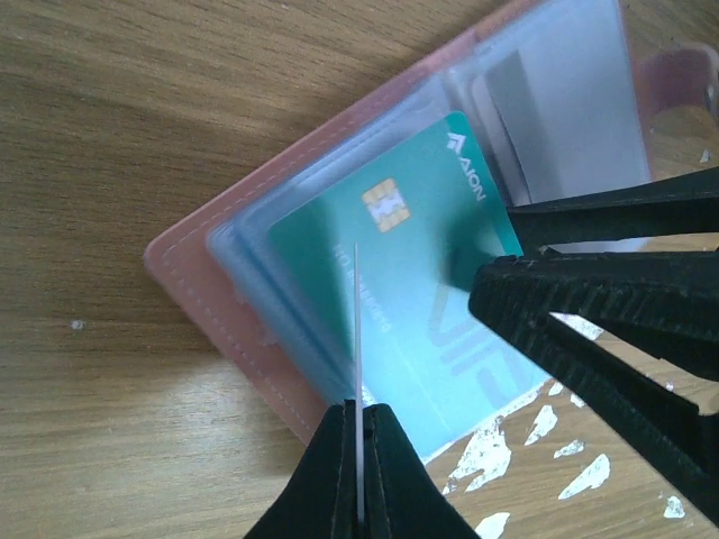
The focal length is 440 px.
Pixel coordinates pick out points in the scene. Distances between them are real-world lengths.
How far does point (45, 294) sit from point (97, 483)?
4.8cm

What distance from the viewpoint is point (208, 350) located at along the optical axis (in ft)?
0.357

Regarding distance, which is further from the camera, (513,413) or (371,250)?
(513,413)

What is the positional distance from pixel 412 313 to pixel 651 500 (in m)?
0.215

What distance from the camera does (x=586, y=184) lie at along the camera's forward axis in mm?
156

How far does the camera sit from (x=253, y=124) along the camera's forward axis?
10.2cm

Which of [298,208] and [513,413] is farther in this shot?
[513,413]

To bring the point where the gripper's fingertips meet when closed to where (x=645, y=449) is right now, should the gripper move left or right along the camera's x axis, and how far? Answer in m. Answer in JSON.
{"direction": "right", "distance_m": 0.064}

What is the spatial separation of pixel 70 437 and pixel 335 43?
11.1cm

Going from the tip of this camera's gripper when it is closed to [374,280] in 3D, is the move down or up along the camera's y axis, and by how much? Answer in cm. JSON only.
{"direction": "up", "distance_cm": 3.3}

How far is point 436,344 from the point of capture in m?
0.122

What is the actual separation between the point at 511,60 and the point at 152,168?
0.105 meters

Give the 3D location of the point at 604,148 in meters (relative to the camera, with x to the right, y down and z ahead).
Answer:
(0.088, -0.045, 0.156)

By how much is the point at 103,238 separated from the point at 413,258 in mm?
71

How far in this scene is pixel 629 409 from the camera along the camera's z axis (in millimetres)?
97

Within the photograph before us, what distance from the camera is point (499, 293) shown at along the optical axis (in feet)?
0.330

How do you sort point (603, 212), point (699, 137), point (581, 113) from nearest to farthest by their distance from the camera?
point (603, 212) → point (581, 113) → point (699, 137)

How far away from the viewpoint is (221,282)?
0.106m

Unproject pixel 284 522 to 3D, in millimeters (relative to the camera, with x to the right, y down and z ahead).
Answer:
(-9, 30, 53)

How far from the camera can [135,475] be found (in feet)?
0.353

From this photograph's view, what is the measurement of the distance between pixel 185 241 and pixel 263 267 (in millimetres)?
19

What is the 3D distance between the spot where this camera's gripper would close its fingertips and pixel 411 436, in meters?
0.037

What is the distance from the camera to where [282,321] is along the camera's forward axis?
108mm

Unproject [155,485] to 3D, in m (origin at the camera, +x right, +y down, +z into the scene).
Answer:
(-0.051, 0.054, 0.110)

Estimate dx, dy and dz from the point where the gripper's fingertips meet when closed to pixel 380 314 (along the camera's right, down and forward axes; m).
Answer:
(0.005, -0.024, 0.019)

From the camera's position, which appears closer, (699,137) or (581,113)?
(581,113)

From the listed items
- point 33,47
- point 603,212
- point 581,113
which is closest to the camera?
point 33,47
